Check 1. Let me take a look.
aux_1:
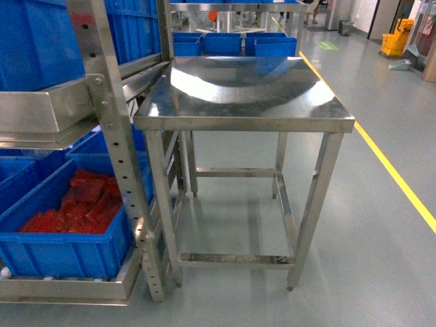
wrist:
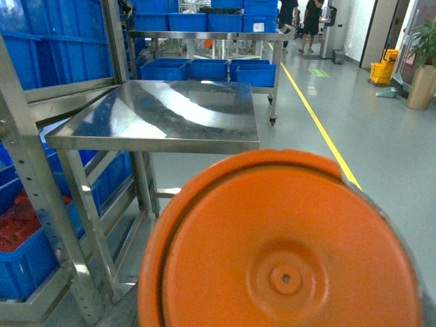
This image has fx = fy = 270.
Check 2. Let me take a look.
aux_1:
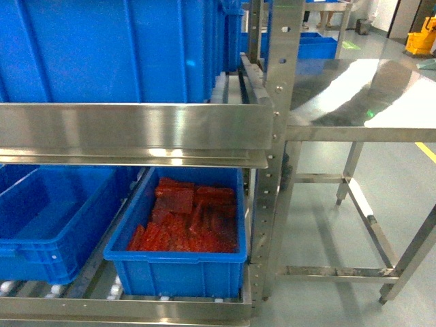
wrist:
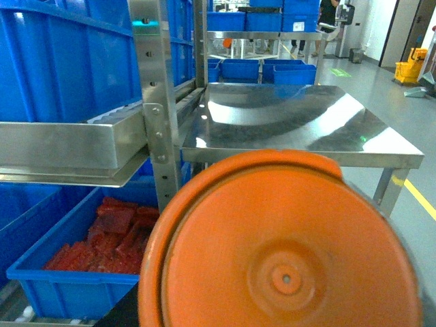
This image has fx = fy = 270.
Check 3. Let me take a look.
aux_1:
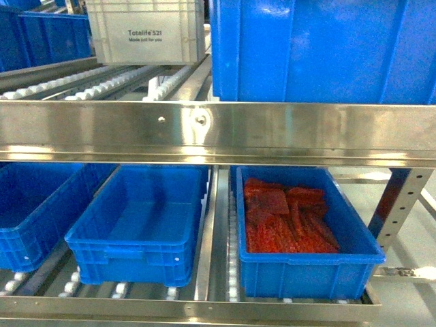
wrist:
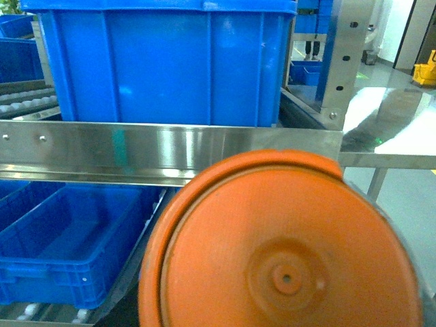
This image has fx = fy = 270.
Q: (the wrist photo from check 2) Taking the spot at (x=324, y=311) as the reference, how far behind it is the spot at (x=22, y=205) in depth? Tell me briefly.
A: Just about 1.006 m.
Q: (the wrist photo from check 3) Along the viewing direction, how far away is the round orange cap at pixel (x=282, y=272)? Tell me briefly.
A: I'd estimate 0.085 m.
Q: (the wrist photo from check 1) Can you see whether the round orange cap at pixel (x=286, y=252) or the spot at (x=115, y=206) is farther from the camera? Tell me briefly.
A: Farther: the spot at (x=115, y=206)
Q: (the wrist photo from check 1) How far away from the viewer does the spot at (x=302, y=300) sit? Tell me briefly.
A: It's 0.076 m away.
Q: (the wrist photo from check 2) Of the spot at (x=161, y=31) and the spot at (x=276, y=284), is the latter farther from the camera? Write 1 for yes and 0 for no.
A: 0
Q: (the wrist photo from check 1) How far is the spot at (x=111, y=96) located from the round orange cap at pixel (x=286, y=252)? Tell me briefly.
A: The distance is about 1.045 m.
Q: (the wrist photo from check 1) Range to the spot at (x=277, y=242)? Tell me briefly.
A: Around 0.082 m.
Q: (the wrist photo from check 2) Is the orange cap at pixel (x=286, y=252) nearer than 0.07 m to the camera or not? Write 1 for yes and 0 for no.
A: 0
